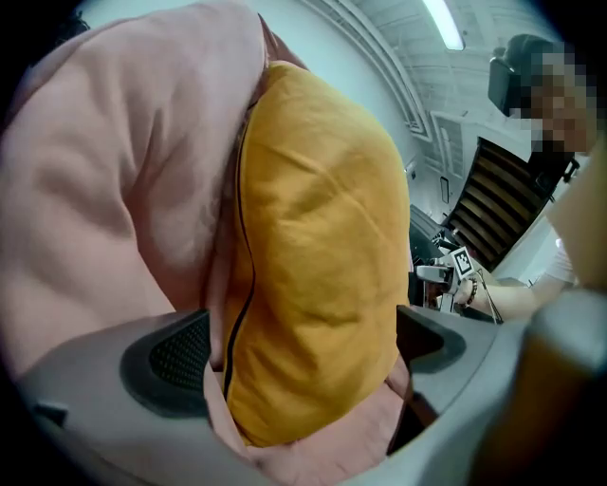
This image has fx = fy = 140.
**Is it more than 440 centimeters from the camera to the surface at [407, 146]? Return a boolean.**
False

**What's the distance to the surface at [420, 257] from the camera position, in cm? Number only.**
91.3

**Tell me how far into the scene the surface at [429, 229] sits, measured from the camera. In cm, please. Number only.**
134.6

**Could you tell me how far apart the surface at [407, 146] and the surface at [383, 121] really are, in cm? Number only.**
89.6

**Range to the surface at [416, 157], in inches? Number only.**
98.2

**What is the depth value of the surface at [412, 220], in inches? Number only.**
60.1

